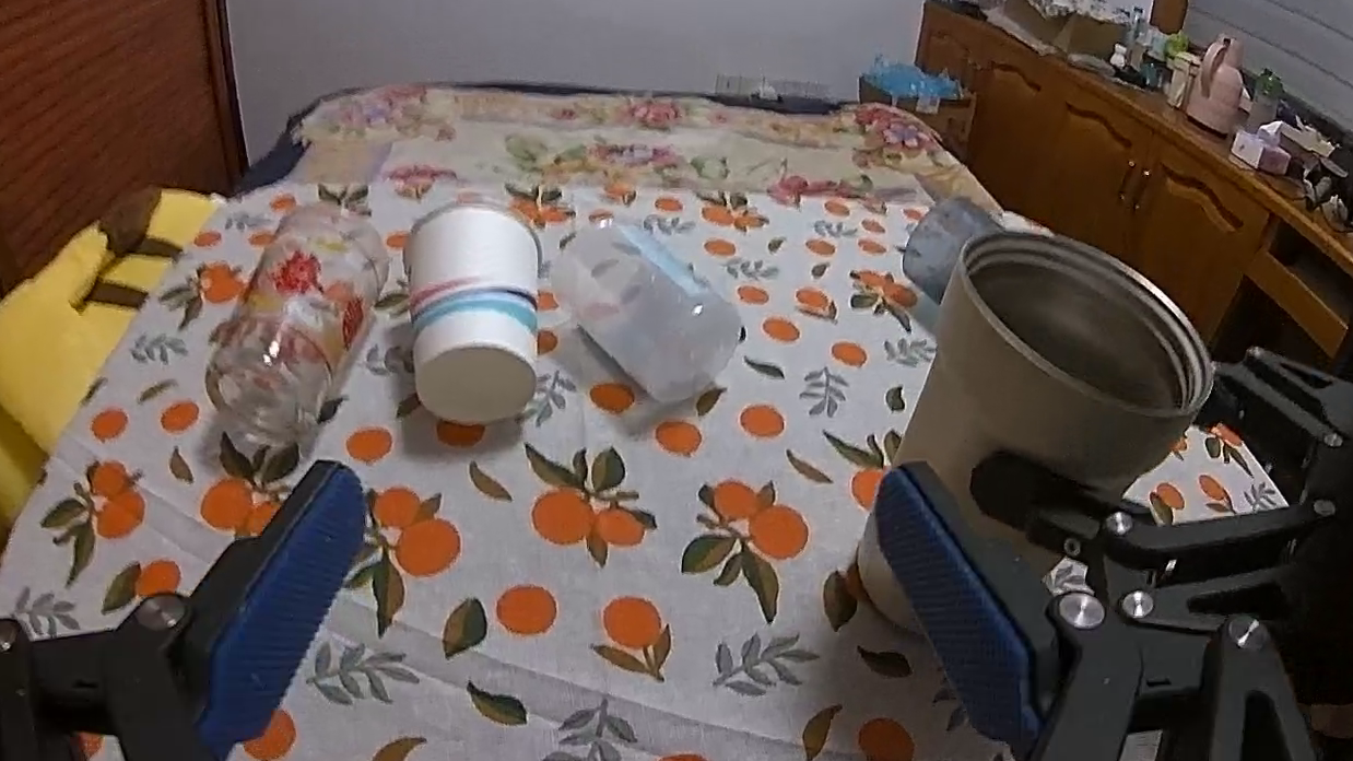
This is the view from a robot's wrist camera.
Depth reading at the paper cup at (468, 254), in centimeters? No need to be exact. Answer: 29
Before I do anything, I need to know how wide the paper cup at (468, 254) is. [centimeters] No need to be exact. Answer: 5
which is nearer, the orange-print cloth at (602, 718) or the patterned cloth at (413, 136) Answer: orange-print cloth
